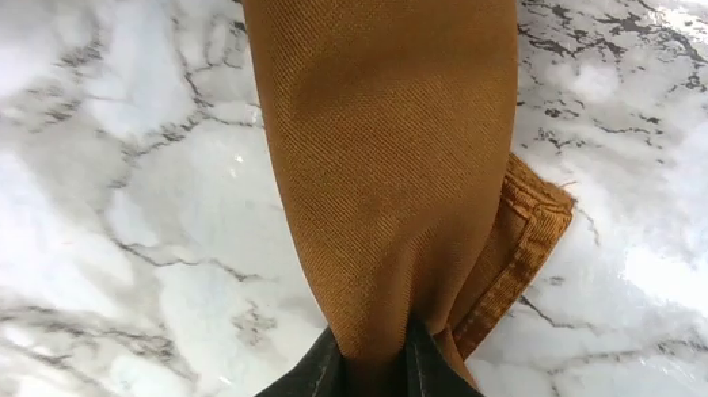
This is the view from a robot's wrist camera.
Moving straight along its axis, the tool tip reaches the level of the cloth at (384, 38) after 0.019 meters.
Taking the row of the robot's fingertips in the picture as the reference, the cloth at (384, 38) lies above it.
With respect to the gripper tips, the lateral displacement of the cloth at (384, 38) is 0.003 meters right.
